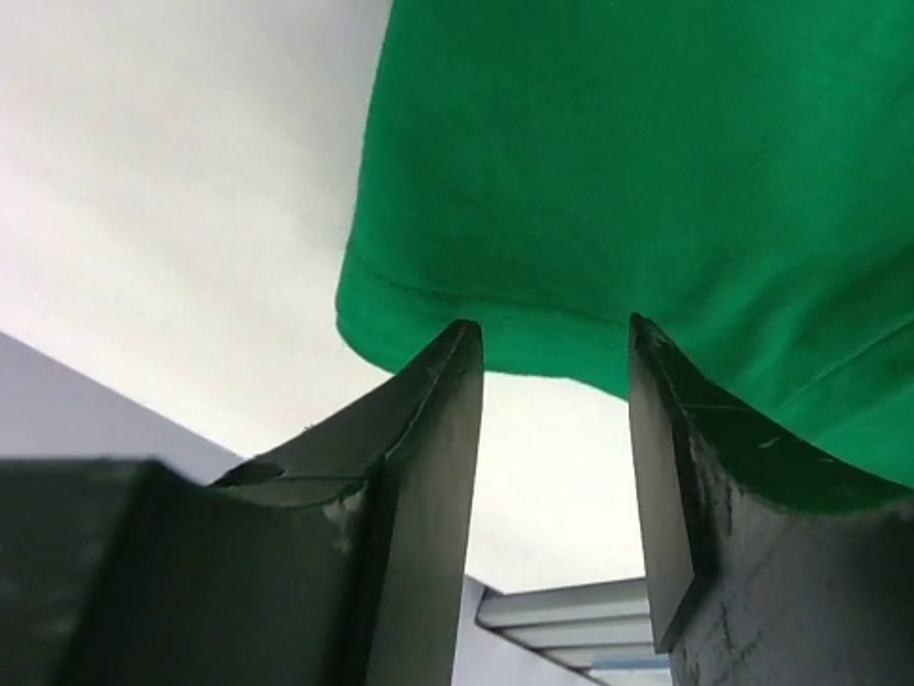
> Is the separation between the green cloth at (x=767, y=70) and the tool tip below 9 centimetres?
Yes
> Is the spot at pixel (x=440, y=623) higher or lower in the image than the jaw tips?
Lower
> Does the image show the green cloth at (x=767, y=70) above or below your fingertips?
Above
